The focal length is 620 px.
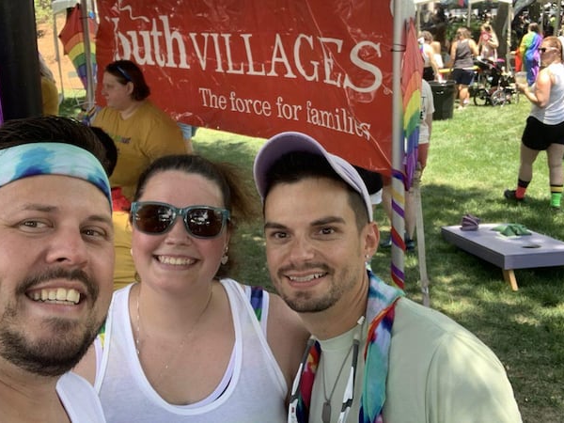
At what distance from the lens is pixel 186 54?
4695 mm

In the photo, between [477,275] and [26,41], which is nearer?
[26,41]

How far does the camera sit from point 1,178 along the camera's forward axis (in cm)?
111

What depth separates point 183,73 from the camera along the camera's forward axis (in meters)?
4.75

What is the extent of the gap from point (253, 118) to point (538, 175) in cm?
650

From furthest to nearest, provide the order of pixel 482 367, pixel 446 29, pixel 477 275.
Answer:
pixel 446 29 > pixel 477 275 > pixel 482 367

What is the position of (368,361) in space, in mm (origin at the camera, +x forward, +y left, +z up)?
(1458, -204, -353)

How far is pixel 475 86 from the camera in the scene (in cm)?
1614

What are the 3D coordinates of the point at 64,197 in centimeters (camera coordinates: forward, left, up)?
(116, 41, 3)

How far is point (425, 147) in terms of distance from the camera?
652 centimetres

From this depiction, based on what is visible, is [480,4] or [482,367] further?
[480,4]

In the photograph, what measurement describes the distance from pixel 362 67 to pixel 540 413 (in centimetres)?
240

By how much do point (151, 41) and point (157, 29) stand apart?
13cm

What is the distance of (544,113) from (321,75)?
17.0 feet

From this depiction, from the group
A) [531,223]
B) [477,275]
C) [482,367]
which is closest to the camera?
[482,367]

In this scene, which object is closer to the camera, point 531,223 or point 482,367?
point 482,367

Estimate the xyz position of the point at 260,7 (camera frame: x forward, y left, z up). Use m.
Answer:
(3.80, 0.13, 1.26)

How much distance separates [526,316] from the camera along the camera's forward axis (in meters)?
4.98

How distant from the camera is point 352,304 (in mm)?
1672

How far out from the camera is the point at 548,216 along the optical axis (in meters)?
7.36

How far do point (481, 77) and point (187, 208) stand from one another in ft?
53.1

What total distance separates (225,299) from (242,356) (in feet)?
0.80

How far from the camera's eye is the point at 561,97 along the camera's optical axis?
299 inches
